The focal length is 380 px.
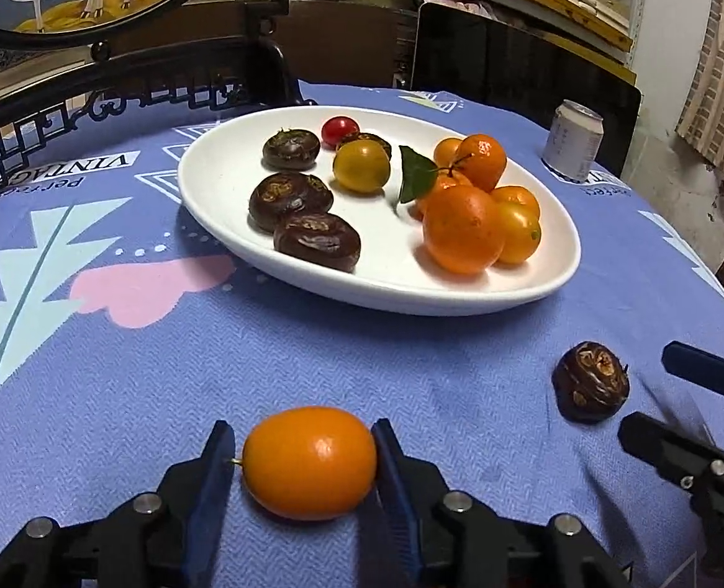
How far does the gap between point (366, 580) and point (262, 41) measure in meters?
0.444

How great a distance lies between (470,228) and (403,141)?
0.178m

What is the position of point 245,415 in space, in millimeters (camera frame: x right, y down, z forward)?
(-42, 45, 131)

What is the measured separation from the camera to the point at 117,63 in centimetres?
24.2

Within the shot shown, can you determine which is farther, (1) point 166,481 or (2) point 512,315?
(2) point 512,315

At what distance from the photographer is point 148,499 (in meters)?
0.066

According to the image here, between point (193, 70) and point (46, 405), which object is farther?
point (193, 70)

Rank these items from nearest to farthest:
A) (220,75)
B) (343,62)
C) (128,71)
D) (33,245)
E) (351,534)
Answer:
(351,534)
(33,245)
(128,71)
(220,75)
(343,62)

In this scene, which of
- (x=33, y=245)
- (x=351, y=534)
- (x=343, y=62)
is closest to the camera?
(x=351, y=534)

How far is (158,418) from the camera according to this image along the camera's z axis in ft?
0.401

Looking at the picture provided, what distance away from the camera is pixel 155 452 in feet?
0.368

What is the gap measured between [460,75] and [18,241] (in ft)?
8.931

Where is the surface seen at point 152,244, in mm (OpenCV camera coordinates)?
(-118, -31, 194)

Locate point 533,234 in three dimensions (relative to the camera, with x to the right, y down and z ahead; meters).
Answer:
(0.098, -0.035, 0.201)

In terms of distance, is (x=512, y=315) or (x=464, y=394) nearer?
(x=464, y=394)

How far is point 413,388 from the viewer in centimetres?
15.4

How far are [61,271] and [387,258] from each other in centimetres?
18.5

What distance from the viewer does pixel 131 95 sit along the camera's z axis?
27.4 centimetres

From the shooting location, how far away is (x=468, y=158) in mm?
236

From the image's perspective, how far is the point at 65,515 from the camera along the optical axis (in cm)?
8.4

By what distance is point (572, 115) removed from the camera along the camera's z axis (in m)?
0.360

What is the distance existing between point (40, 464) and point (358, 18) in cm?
116.1

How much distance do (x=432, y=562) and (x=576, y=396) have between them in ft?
0.412
